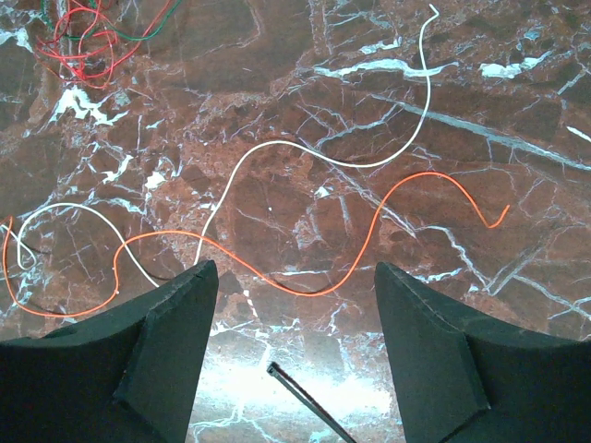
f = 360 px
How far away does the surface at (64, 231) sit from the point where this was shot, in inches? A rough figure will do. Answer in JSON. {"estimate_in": 15}
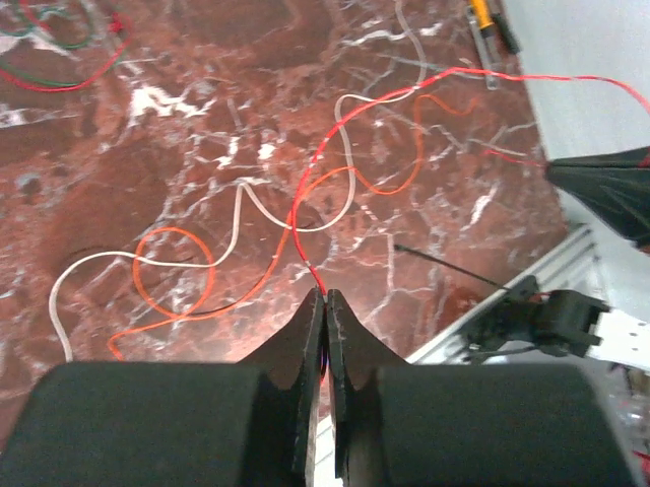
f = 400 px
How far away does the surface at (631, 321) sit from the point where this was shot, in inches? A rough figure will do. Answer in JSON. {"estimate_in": 19}
